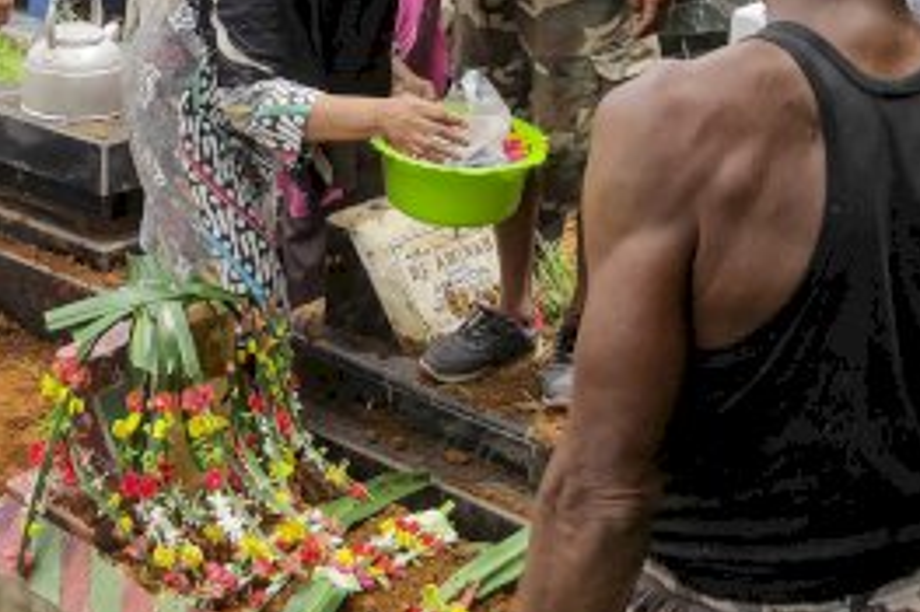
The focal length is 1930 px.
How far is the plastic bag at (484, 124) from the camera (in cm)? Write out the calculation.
Edge pixels: (473, 69), (486, 166)
True size ≈ 18.9 cm
Size in the image = sqrt((486 - 473)^2 + (166 - 69)^2) = 98 px
Distance = focal length * true size / size in the image = 1930 * 18.9 / 98 = 372.2 cm
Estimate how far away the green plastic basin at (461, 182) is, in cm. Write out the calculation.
Edge pixels: (383, 186), (547, 157)
True size ≈ 31.3 cm
Size in the image = sqrt((547 - 383)^2 + (186 - 157)^2) = 167 px
Distance = focal length * true size / size in the image = 1930 * 31.3 / 167 = 361.7 cm
